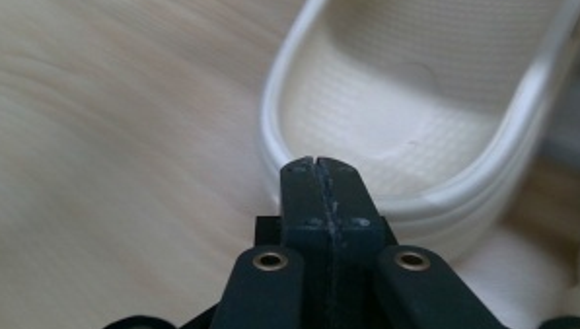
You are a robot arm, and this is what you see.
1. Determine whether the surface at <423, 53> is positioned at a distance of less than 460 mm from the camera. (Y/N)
Y.
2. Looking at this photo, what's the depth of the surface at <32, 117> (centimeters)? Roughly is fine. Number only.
24
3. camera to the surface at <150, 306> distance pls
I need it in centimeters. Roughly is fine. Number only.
17
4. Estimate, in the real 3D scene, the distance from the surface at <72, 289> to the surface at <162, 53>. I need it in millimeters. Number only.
133
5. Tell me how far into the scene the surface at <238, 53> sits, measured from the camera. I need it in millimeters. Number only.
225
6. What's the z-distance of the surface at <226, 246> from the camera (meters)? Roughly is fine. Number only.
0.17
